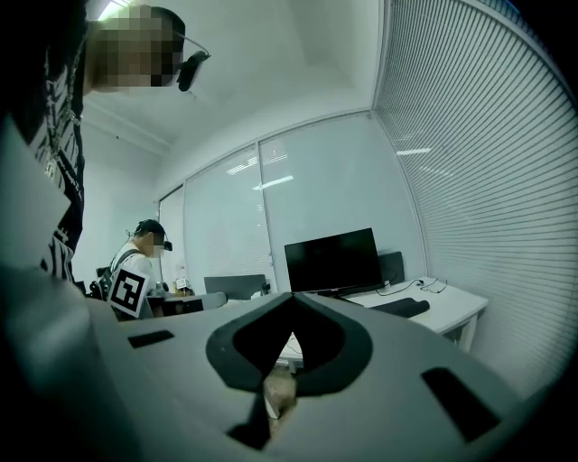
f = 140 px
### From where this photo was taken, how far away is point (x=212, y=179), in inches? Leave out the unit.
59.1

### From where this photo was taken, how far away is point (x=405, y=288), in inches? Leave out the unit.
29.0

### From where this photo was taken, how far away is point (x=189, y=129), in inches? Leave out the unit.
74.7

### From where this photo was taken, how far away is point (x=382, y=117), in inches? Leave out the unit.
36.2

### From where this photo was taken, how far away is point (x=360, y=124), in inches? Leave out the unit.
41.5

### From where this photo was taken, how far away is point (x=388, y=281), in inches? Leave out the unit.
33.0

